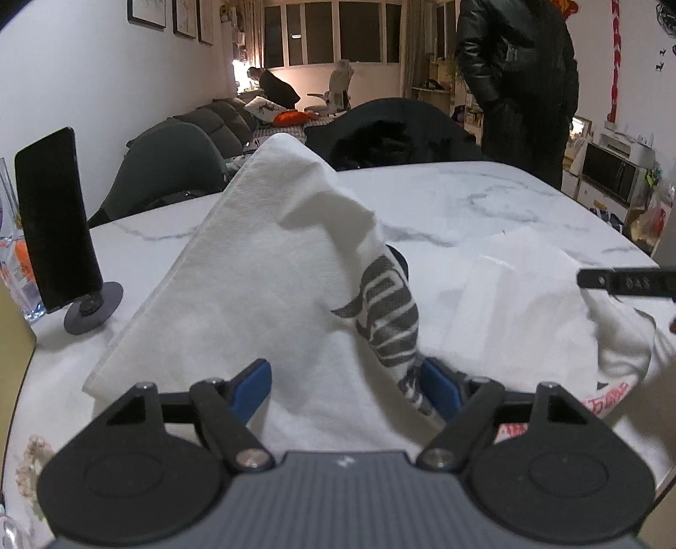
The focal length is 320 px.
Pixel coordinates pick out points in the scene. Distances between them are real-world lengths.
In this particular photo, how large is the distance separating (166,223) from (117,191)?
0.760m

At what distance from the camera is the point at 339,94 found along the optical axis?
3476 millimetres

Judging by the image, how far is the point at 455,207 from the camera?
40.7 cm

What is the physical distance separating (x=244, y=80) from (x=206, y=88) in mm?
1497

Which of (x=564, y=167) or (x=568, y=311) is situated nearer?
(x=568, y=311)

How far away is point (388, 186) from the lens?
0.468 m

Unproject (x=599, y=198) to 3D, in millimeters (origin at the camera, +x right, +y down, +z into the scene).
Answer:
(1730, -628, 1563)

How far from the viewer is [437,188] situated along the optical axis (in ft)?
1.510

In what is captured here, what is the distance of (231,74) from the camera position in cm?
302.3

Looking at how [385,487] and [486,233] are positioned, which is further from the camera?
[486,233]

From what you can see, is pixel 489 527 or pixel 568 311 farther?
pixel 568 311

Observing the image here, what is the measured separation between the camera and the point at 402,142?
0.840m

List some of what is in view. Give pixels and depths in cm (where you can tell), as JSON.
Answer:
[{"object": "stand", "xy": [94, 315], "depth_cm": 25.6}, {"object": "marble table", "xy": [486, 199], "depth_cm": 43.0}, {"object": "white shopping bag", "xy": [271, 270]}]

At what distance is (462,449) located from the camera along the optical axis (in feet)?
0.200

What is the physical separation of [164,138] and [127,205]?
277 mm

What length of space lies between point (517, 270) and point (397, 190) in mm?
233

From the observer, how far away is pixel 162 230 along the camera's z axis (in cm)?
39.6

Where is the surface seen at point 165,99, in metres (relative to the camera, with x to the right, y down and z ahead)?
(-1.104, -1.168, 1.415)
